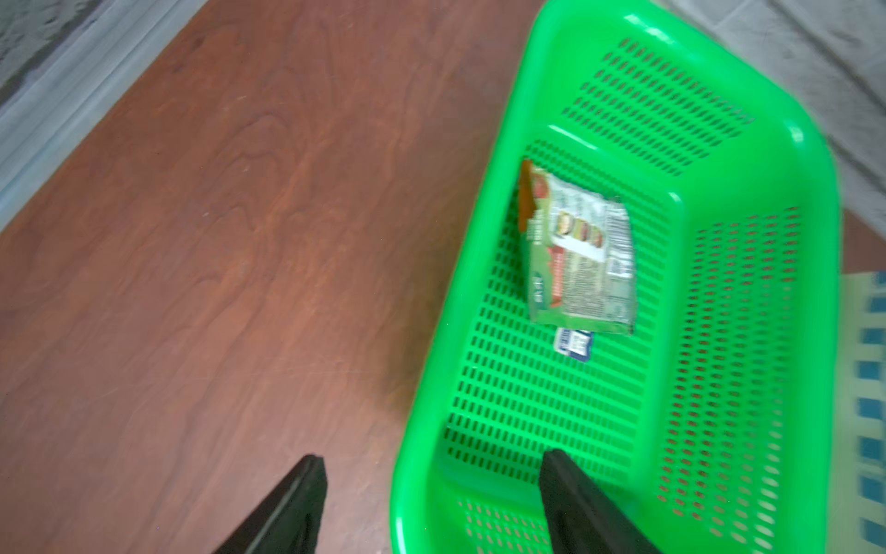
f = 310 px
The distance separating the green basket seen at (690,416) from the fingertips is 266 millimeters.
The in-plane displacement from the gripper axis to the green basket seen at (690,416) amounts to 208 millimeters to the right and 117 millimeters down.
